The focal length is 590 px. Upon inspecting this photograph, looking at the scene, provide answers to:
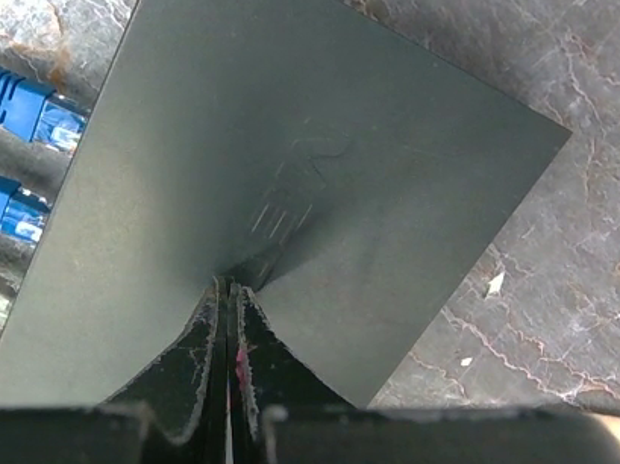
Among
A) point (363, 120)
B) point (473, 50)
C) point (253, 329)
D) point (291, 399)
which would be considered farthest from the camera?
point (473, 50)

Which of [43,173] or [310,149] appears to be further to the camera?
[43,173]

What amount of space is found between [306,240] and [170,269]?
0.035m

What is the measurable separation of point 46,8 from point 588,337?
185mm

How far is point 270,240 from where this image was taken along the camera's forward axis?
14.5 cm

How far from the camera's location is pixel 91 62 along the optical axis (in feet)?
0.483

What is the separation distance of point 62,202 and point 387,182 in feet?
0.252

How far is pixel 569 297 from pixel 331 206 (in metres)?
0.090

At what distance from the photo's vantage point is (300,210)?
143 millimetres

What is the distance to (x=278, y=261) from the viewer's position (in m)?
0.148

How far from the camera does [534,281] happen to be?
18.6 centimetres

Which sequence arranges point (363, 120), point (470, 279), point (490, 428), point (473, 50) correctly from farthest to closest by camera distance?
point (470, 279) > point (473, 50) > point (363, 120) > point (490, 428)

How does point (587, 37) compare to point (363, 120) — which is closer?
point (363, 120)

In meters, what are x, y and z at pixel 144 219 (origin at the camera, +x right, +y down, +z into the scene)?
(-0.040, -0.003, 0.139)

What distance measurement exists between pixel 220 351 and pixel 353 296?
0.058 m

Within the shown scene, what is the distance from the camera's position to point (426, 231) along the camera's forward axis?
0.487ft

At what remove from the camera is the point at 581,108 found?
0.165 meters

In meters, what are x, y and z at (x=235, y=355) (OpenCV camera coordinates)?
(-0.013, 0.021, 0.102)

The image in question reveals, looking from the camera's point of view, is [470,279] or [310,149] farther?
[470,279]

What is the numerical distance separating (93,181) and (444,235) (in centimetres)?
8.5

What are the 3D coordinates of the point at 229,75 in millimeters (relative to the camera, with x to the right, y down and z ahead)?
(-18, -34, 127)

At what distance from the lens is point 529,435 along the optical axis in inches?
1.38

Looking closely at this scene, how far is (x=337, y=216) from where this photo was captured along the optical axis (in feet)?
0.473
